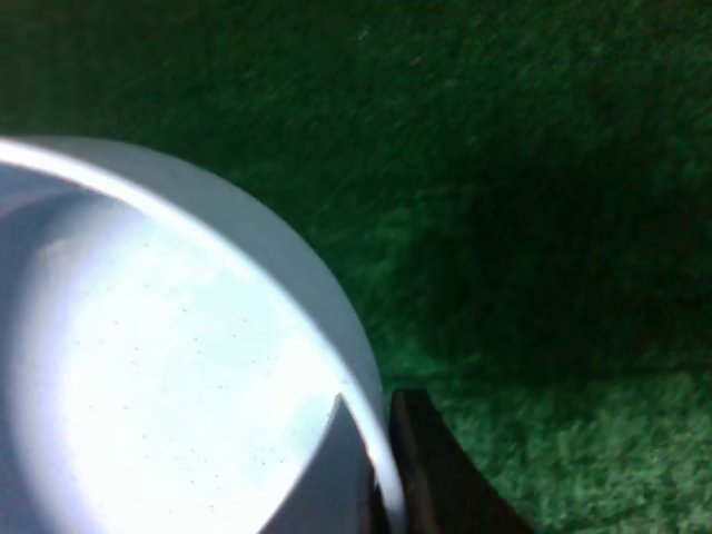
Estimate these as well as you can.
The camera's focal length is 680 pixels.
As the crow flies, the spot at pixel 183,158 to the bowl near 168,368 is 17.5 centimetres.
As the crow flies, the spot at pixel 544,425 to the spot at pixel 23,99 is 27.9 centimetres.
As the crow flies, the spot at pixel 313,159 to the spot at pixel 476,224 is 7.9 centimetres.
As the crow flies, the spot at pixel 7,498 to the spot at pixel 261,149 is 18.5 centimetres.
The spot at pixel 476,224 appears at a camera distance of 30.5 centimetres.
Relative to the camera, the spot at pixel 183,158 is deeper than the bowl near 168,368 by 15.6 centimetres.
Of the two, the spot at pixel 261,149 and the spot at pixel 7,498, the one nearest the camera is the spot at pixel 7,498.
